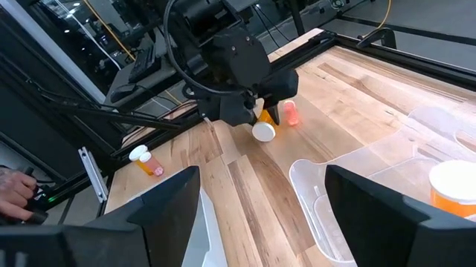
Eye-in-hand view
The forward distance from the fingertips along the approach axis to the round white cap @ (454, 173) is 10.8 cm.
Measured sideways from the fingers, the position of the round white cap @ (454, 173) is 19.4 cm to the right.
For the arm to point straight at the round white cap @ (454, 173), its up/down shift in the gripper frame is 6.4 cm down.
